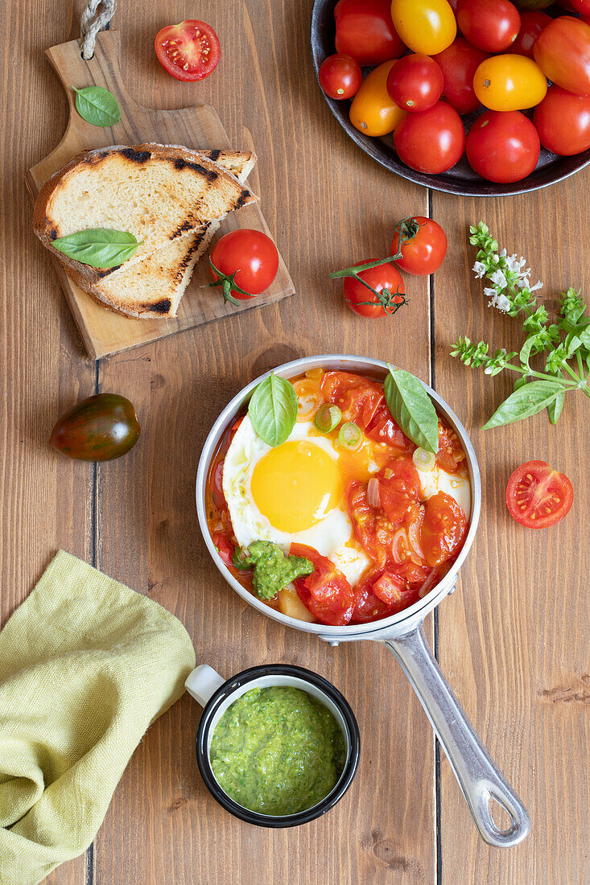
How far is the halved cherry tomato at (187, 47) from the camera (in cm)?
86.3
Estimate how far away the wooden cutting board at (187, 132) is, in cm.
86.5
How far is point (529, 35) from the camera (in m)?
0.848
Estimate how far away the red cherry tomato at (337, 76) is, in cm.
85.0
